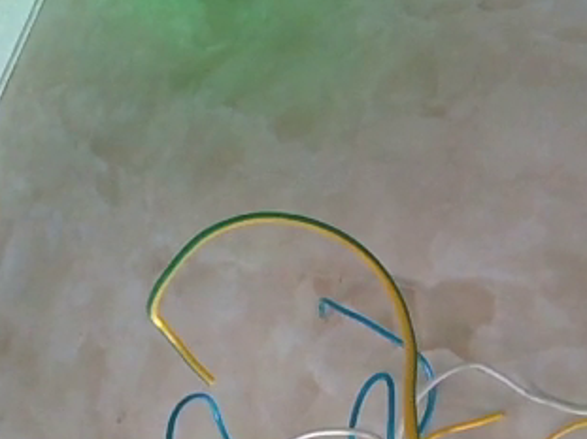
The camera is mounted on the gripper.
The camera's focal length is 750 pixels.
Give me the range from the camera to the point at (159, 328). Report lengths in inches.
12.8 inches
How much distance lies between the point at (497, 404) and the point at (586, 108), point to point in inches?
3.9 inches
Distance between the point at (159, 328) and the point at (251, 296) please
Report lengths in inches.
2.0 inches
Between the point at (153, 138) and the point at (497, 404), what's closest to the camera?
The point at (497, 404)
